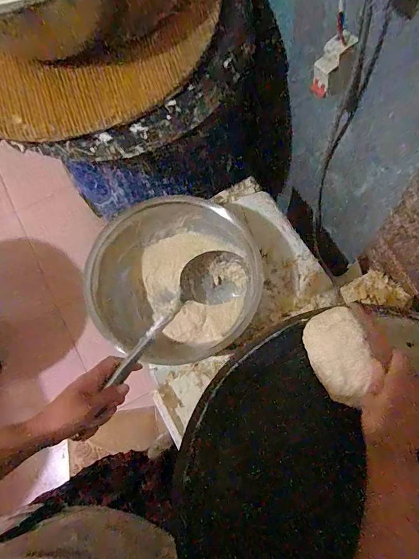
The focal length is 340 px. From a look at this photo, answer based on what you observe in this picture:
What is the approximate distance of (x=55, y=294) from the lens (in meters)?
1.666

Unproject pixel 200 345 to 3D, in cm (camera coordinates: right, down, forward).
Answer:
(-1.9, 16.2, 79.2)

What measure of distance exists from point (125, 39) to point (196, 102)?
20.1 cm

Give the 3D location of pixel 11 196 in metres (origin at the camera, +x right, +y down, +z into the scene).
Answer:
(-0.921, -0.359, 1.816)

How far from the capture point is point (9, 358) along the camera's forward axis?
1.609 metres

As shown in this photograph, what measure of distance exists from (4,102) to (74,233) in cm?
104.1

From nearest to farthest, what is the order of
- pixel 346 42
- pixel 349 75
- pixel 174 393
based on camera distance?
pixel 346 42
pixel 349 75
pixel 174 393

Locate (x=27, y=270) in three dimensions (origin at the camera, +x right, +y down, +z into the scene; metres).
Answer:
(-0.802, -0.012, 1.655)

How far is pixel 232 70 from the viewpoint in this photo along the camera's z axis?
809 mm

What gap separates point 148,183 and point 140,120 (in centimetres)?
24.3

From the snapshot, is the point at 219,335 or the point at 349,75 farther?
the point at 219,335

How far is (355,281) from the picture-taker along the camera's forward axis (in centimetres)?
81.8

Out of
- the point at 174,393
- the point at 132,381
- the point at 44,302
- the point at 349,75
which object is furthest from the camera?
the point at 44,302

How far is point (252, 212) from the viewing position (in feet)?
2.999

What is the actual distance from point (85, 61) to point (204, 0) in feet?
0.880

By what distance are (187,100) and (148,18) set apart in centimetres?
18.8

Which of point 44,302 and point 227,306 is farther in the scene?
point 44,302

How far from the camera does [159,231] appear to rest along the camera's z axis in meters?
0.885

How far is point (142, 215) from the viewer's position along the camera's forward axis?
0.844 meters

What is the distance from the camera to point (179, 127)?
0.778m

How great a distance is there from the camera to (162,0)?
0.809m

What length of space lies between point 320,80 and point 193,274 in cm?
41.2

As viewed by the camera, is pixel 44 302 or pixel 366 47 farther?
pixel 44 302
